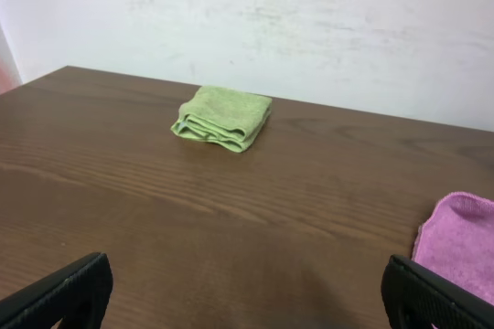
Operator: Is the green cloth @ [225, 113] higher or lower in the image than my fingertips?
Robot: The green cloth @ [225, 113] is higher in the image.
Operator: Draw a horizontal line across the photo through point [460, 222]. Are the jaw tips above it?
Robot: No.
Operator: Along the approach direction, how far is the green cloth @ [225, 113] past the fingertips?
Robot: Approximately 38.7 cm.
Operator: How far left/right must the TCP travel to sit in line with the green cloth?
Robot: 3.1 cm left or so.
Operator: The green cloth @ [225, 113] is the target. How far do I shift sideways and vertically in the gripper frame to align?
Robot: Move 3.1 cm left and 6.2 cm down.
